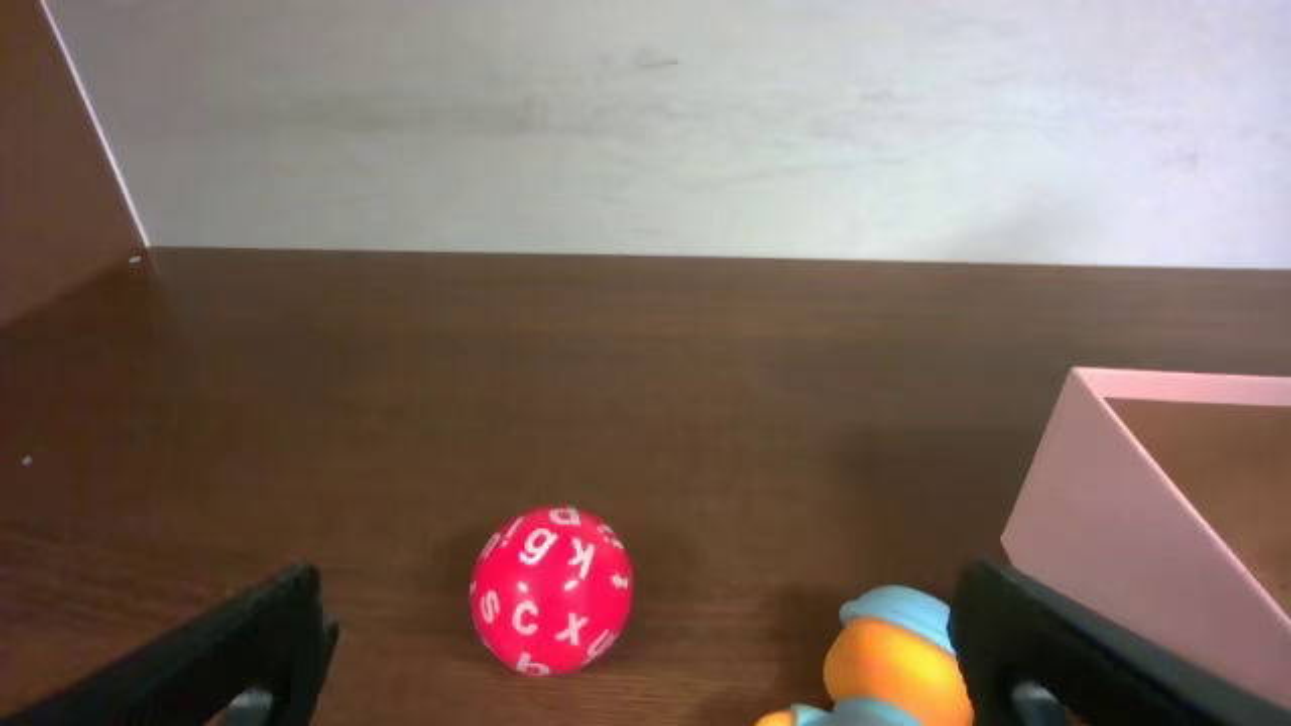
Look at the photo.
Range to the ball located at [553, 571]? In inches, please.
I'd say 9.4 in.

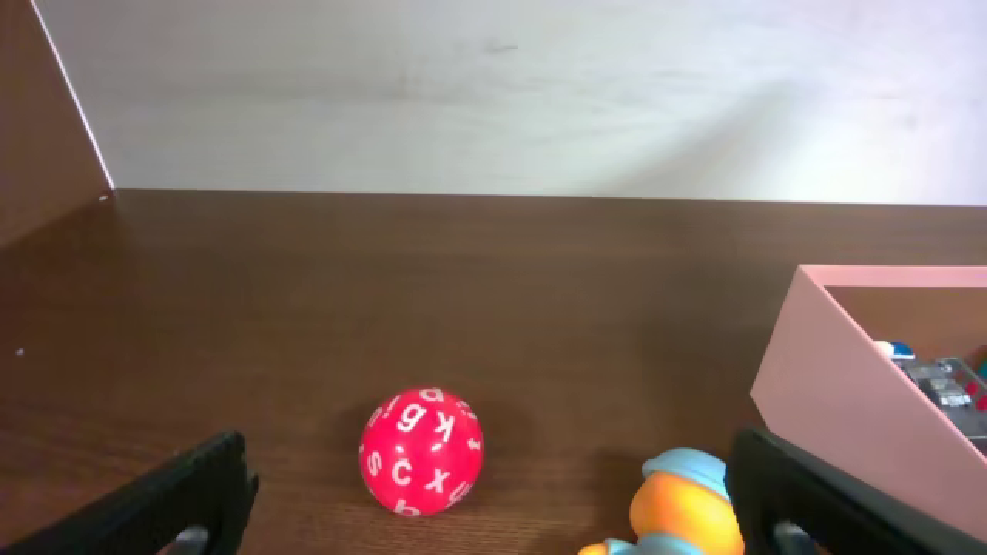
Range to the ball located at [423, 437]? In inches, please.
I'd say 9.0 in.

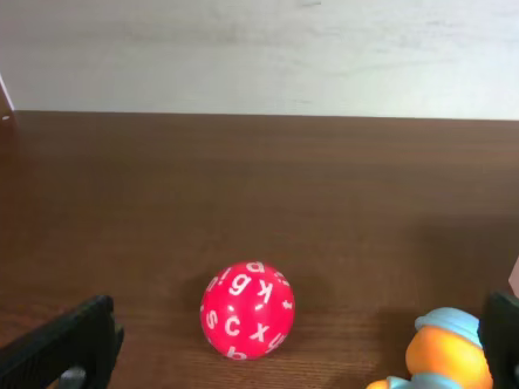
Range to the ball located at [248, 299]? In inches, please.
I'd say 9.4 in.

